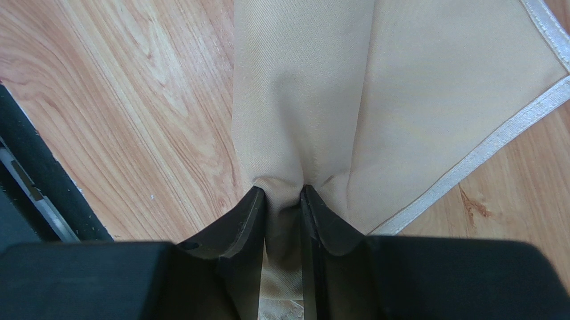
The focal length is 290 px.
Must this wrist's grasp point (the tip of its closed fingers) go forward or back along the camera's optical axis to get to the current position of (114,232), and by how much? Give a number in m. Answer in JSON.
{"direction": "forward", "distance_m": 0.026}

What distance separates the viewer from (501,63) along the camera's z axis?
0.465 ft

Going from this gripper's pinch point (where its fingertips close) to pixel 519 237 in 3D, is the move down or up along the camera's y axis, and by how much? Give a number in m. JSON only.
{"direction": "down", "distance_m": 0.028}

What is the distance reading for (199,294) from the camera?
0.147ft

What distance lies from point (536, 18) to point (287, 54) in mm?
121

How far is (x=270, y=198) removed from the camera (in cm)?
13.1

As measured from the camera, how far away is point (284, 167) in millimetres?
133

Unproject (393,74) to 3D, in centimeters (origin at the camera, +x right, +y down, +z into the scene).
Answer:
(5.7, -4.3, 14.5)

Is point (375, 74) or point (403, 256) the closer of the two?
point (403, 256)

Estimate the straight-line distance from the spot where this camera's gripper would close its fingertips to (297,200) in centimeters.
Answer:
1.8

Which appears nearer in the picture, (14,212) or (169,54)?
(169,54)

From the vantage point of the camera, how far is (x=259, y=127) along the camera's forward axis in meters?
0.132

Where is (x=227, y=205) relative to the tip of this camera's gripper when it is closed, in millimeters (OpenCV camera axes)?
(-31, 10, 18)

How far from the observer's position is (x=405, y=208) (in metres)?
0.163

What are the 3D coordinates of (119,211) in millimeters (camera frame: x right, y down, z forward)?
(-98, 32, 172)

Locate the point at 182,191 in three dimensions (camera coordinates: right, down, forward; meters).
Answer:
(-0.057, 0.019, 0.167)

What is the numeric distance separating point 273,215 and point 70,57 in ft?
0.445

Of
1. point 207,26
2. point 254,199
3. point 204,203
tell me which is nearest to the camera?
point 254,199

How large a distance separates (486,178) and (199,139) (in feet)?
0.525

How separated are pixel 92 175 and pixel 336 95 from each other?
0.146 meters

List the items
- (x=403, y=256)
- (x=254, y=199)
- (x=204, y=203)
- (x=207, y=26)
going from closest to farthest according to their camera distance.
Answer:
(x=403, y=256) → (x=254, y=199) → (x=207, y=26) → (x=204, y=203)

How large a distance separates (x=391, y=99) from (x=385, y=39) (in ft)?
0.097

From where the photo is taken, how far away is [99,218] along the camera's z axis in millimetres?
173

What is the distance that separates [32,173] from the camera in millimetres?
178

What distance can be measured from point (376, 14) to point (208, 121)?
100 mm

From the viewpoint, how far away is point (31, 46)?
0.491 feet

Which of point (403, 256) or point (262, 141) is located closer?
point (403, 256)
